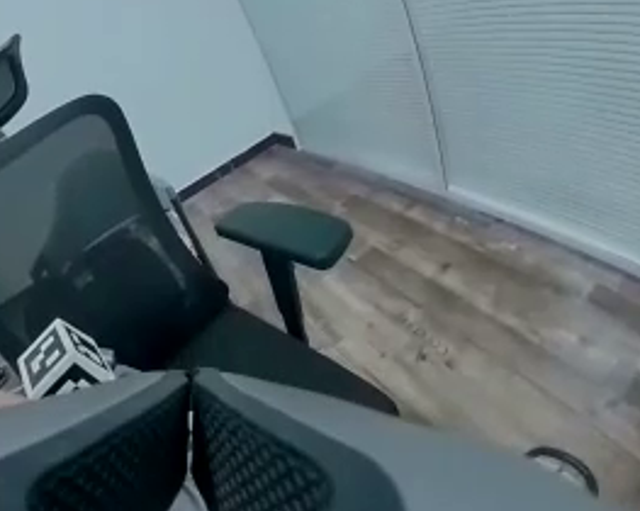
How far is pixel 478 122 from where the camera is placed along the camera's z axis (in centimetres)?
126.2

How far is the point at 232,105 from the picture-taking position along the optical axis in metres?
2.239

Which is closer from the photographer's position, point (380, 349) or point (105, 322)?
point (105, 322)

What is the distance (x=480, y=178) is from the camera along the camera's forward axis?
56.06 inches

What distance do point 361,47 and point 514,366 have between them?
49.32 inches

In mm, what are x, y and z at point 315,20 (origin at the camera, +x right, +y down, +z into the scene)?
(34, -1054, 1504)

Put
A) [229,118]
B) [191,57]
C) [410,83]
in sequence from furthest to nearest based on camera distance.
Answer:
[229,118], [191,57], [410,83]

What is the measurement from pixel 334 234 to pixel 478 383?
0.802 meters

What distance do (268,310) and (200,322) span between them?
2.114 feet

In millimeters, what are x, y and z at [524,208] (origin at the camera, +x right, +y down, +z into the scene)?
(743, -150, 1339)

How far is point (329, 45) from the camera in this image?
1.554 meters

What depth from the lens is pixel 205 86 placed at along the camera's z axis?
2088 millimetres

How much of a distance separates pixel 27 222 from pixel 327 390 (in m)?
0.642

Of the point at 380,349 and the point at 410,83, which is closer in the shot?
the point at 380,349

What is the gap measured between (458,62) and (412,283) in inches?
29.74

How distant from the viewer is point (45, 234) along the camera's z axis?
0.588 metres

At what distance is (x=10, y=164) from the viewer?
53.3cm

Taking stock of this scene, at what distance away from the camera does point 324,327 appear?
131.5 cm

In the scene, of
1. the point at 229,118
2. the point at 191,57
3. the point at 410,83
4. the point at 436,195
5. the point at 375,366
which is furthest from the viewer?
the point at 229,118

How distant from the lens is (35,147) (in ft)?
1.828

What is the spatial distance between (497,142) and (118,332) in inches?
51.03

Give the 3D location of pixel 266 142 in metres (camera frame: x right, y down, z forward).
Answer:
(-0.351, -0.791, 2.498)

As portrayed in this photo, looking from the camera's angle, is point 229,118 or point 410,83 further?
point 229,118
